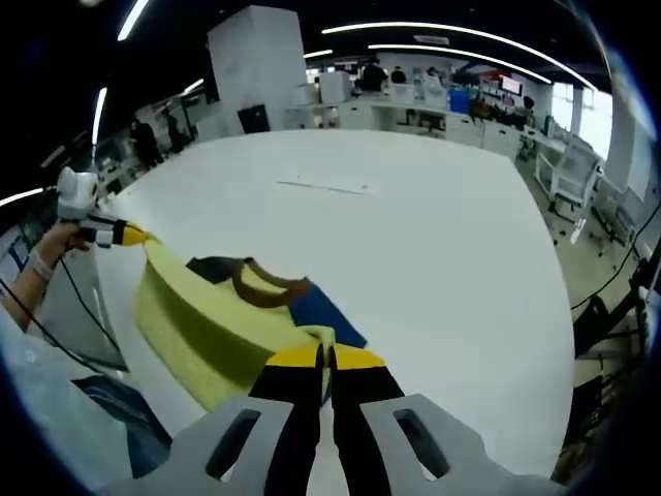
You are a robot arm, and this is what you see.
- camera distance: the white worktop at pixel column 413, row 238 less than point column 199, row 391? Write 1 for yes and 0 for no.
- 0
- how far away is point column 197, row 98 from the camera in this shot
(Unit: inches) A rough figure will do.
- 160 inches
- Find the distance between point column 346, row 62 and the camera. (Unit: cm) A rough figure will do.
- 369 centimetres
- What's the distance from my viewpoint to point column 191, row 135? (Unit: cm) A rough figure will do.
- 486 centimetres
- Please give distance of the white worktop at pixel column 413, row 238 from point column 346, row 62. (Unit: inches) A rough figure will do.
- 214 inches
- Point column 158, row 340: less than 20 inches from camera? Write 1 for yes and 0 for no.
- 1
